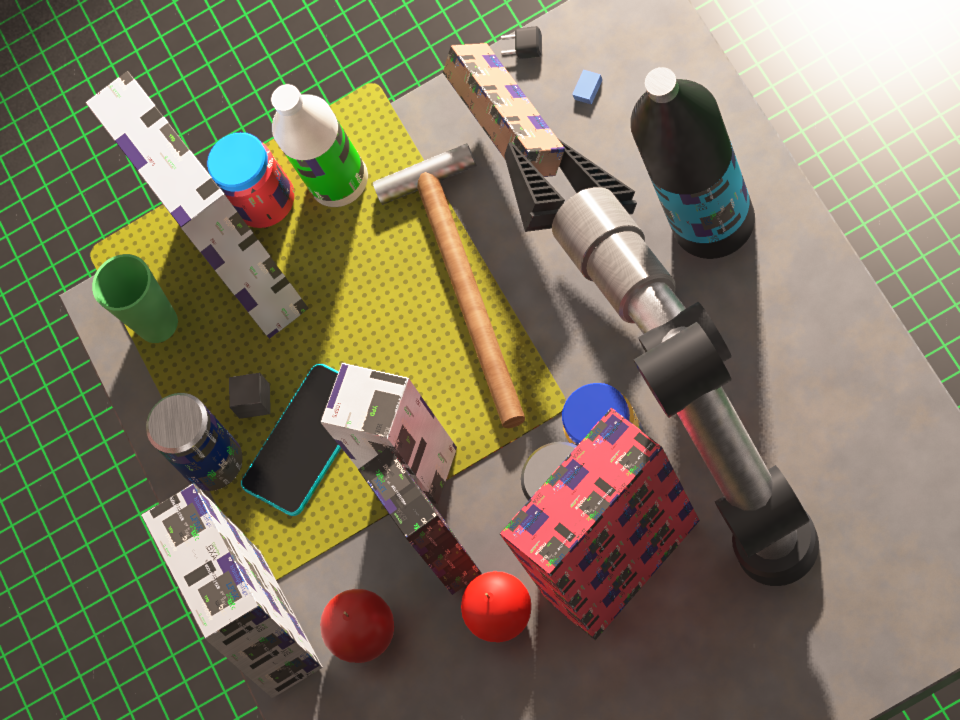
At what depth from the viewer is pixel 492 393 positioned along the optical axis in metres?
2.842

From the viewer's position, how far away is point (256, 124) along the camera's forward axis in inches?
149.57

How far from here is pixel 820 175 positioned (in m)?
3.563

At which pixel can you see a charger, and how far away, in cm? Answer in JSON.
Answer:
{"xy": [526, 42], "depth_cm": 299.4}

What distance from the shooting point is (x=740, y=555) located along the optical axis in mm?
2698

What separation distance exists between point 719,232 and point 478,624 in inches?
18.60

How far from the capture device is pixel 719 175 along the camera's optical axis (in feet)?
8.920

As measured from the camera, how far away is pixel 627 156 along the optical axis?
2936 mm

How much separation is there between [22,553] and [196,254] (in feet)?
2.552

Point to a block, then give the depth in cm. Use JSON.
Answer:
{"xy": [587, 87], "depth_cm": 296.6}

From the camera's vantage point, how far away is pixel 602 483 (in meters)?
2.569

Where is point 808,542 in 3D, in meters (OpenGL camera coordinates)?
(0.321, -0.178, -2.686)

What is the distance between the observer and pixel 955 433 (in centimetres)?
273.0

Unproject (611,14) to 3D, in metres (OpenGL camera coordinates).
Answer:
(0.144, 0.378, -3.008)

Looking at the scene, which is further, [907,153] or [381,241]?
[907,153]

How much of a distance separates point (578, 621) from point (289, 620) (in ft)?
0.961

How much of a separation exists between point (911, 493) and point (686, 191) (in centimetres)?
37.2

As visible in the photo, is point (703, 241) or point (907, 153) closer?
point (703, 241)

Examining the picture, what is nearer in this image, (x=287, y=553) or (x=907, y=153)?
(x=287, y=553)
